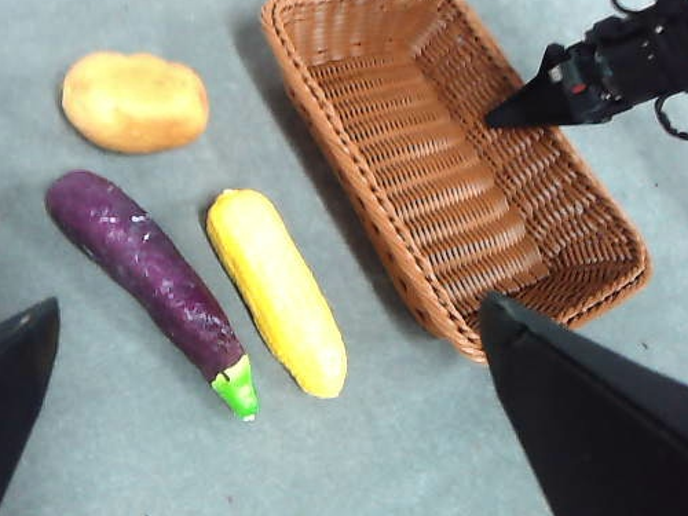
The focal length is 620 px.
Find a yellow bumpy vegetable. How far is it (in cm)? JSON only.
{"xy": [253, 244], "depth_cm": 36.5}
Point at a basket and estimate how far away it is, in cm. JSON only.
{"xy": [471, 209], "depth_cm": 47.4}
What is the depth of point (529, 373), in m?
0.112
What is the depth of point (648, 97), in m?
0.386
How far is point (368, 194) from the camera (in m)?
0.383
